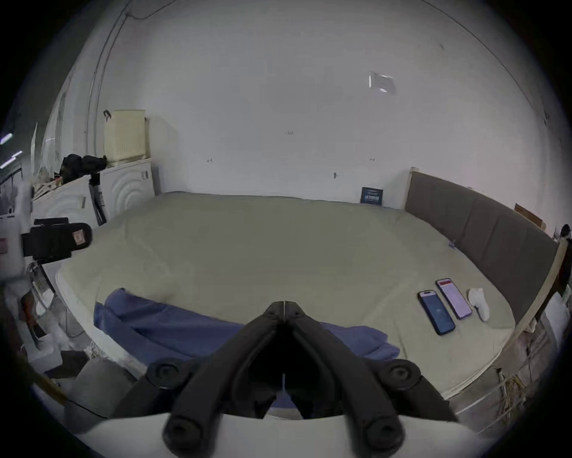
The depth of pixel (x=208, y=109) is 101.5 centimetres.
Compared with pixel (x=249, y=241), pixel (x=377, y=190) is farther from the lens by 56.5 centimetres.
From the viewpoint of this photo, pixel (x=216, y=142) is 113.0 centimetres away.
The camera is separated from pixel (x=281, y=264) by 48.5 centimetres.
distance from pixel (x=323, y=99) to pixel (x=377, y=190) is roughly 77.8 centimetres
From the lens, pixel (x=323, y=99) is about 93.0 centimetres away.
